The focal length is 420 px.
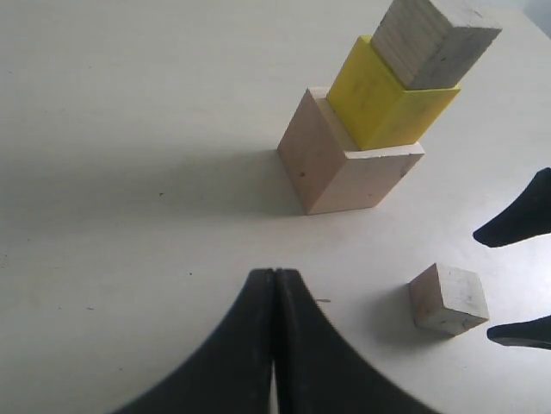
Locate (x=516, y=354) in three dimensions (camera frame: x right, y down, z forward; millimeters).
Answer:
(205, 140, 360)

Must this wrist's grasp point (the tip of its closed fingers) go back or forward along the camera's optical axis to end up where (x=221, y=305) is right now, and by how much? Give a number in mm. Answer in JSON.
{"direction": "forward", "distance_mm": 178}

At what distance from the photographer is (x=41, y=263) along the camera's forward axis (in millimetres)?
274

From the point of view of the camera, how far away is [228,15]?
52.0 centimetres

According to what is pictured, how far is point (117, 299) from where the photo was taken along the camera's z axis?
0.908ft

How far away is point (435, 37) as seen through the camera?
25.7 cm

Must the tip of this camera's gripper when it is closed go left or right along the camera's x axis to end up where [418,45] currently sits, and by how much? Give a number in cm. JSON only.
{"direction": "right", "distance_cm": 8.9}

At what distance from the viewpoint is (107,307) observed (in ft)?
0.89

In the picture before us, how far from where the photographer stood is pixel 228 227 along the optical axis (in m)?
0.34

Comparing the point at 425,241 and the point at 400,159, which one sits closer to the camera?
the point at 400,159

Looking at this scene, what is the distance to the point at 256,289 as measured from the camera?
101 mm

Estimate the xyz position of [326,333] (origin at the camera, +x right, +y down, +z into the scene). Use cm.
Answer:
(1.0, 2.9, 8.4)

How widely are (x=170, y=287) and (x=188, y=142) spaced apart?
137mm

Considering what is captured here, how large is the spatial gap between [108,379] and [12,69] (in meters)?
0.27

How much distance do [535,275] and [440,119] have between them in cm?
21.4

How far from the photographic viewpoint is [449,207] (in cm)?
44.4

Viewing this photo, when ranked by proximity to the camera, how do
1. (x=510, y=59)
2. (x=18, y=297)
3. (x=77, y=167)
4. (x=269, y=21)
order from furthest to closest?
(x=510, y=59), (x=269, y=21), (x=77, y=167), (x=18, y=297)

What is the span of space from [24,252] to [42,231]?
18mm

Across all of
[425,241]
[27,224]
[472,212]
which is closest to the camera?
[27,224]

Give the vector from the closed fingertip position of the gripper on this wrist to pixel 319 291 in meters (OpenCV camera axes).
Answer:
(0.034, 0.049, 0.212)

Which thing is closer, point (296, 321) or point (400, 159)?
point (296, 321)

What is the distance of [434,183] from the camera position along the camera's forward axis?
46.0 cm

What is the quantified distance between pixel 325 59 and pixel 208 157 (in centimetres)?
24.2

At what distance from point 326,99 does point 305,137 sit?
0.04m

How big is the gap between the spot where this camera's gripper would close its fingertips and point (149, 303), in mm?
188

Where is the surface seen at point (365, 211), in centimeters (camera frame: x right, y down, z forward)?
(8.6, 2.2, 39.9)

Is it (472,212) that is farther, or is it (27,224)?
(472,212)
